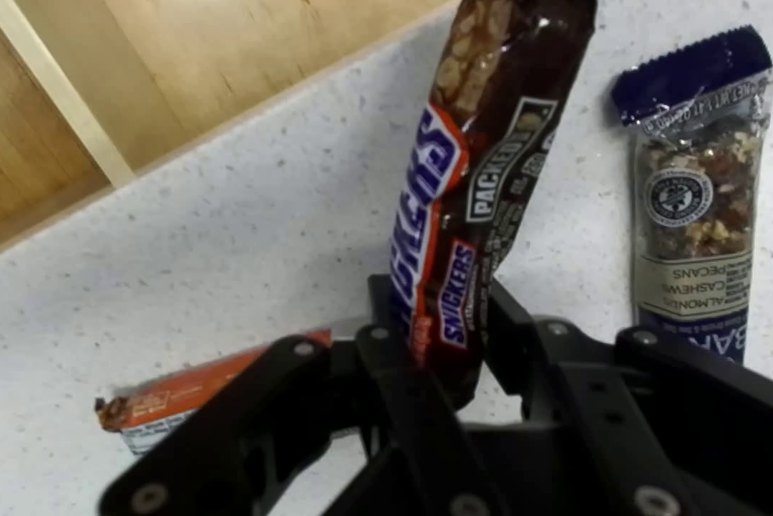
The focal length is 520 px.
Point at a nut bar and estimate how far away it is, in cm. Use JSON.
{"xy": [517, 44], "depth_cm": 10.4}
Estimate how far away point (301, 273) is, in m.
0.199
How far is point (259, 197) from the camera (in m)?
0.186
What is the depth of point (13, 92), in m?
1.003
